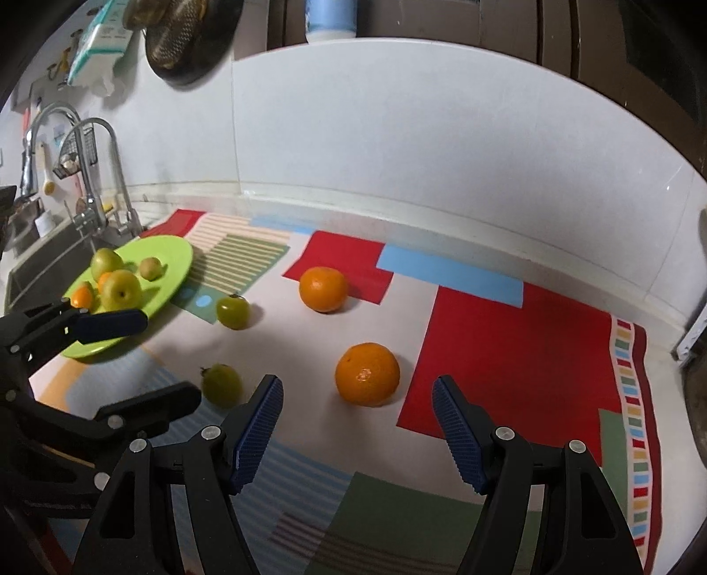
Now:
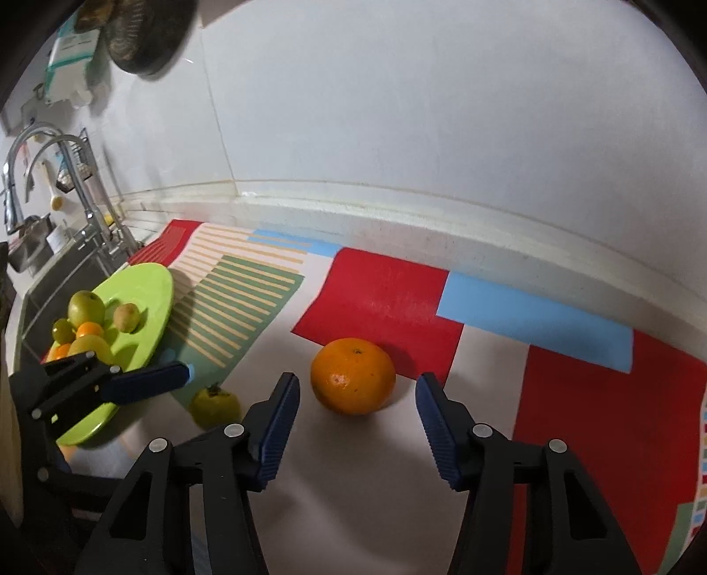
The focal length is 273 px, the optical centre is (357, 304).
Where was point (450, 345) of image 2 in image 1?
[384, 285]
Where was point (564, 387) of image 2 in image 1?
[464, 309]
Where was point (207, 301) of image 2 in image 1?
[216, 261]
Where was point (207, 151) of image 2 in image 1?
[220, 156]
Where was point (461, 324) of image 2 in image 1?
[391, 273]
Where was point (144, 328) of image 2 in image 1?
[164, 277]
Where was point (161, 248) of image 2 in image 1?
[169, 229]
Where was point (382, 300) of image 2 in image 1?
[341, 259]
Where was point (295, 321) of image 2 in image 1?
[284, 271]
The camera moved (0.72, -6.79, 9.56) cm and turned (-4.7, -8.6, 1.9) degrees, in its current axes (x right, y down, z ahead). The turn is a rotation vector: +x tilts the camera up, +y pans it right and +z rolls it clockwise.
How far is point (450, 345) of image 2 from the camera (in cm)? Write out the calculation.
In image 1: (384, 285)
Lens distortion: small
Without the rotation = (384, 285) rotated by (4.7, 8.6, -1.9) degrees = (426, 260)
Parallax in y = 260 − 345 = -85 px
Pixels from centre = 260 − 304 = -44 px
Depth = (focal length × move down − pixels from centre × move ahead) ÷ parallax = (273 × (-6.79) − (-44) × 9.56) ÷ (-85) = (-1853.67 − (-420.64)) ÷ (-85) = -1433.03 ÷ (-85) = 16.9 cm
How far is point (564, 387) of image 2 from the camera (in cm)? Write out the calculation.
In image 1: (464, 309)
Lens distortion: too large to triangulate
Estimated depth ≈ 12.4 cm
